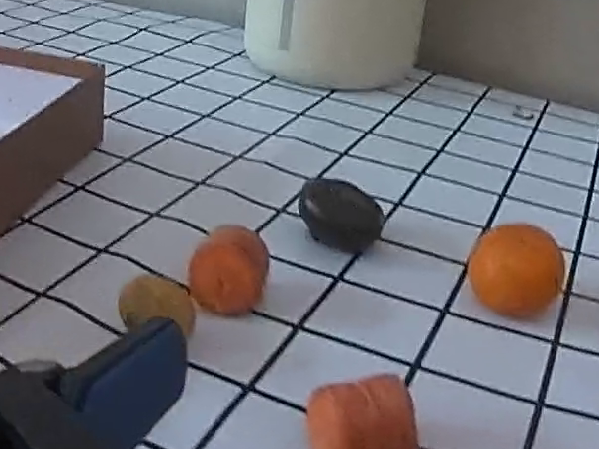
The cardboard box at [6, 85] is fixed in place; which horizontal direction should the orange at [517, 264] be shifted to reach it?
Answer:
Left
Is the dark round fruit at [341, 215] thinner than 2 centimetres in width?
Answer:
No
Direction in the image for moving the orange at [517, 264] to the cardboard box at [6, 85]? Answer up or down.
Answer:
Up
Given that the cardboard box at [6, 85] won't move, must the dark round fruit at [341, 215] go left or right to reach it?
Answer:
Left
Does the dark round fruit at [341, 215] need to move down or up in the image so that it reaches the cardboard box at [6, 85]?
Answer:
Up
